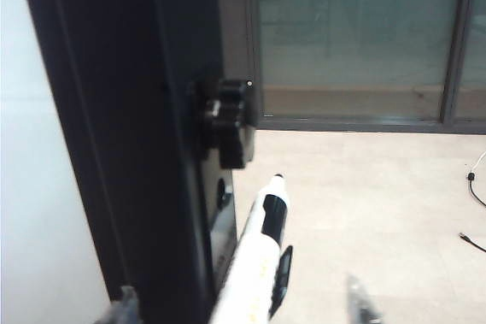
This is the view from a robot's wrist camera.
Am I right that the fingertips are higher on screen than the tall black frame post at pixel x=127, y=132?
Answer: no
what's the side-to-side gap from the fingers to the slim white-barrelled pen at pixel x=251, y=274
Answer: 1 mm to the right
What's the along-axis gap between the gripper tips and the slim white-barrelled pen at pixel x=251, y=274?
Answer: approx. 13 mm
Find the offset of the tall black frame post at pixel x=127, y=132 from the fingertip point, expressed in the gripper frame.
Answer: 23 mm to the left, 42 mm up, 8 mm forward
